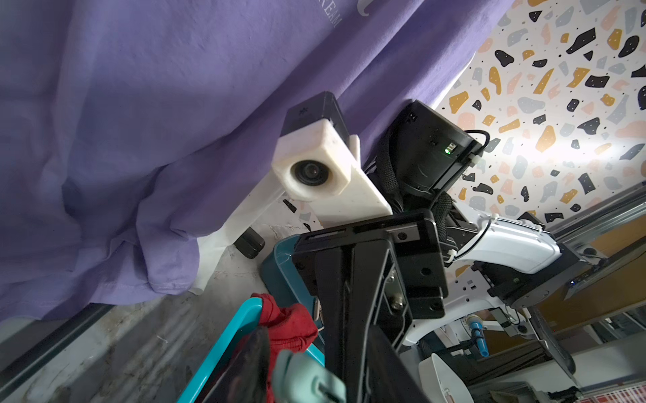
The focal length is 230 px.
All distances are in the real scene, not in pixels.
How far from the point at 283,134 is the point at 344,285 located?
84 millimetres

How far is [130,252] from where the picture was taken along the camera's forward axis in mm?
284

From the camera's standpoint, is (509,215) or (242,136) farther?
(509,215)

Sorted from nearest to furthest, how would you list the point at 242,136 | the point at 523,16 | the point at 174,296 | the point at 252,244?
the point at 242,136
the point at 174,296
the point at 252,244
the point at 523,16

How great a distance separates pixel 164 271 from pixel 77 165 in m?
0.145

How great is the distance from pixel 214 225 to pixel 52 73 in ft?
0.576

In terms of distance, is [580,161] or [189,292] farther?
[580,161]

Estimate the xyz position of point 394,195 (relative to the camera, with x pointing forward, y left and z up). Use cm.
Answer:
(20.6, -6.8, 1.2)

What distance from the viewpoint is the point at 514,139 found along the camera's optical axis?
24.47 inches

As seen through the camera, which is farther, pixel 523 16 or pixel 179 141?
pixel 523 16

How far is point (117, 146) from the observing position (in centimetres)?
21.0

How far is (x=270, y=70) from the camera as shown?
20.7 centimetres

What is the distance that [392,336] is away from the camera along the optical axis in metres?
0.138

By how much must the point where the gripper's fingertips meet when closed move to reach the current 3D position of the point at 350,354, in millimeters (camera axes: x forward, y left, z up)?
(12, -15, -14)

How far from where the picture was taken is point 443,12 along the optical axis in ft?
0.597

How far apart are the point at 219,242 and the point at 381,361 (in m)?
0.403

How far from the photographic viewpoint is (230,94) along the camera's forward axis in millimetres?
214

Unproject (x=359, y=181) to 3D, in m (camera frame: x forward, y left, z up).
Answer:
(0.119, -0.021, 0.014)

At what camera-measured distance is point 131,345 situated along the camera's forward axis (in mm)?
269

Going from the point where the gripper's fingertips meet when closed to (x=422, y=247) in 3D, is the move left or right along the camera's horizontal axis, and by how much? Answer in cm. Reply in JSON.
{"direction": "right", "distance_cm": 6.6}

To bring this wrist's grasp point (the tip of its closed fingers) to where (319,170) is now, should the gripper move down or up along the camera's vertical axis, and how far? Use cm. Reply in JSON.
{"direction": "up", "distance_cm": 6.8}

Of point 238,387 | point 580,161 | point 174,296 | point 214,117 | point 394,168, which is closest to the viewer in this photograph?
point 238,387

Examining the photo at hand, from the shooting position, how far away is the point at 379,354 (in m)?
0.075

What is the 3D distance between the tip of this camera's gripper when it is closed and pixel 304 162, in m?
0.071

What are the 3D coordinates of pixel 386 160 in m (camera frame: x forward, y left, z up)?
(0.209, -0.062, 0.043)

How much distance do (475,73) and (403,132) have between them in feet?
1.887

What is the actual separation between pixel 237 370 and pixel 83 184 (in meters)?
0.272
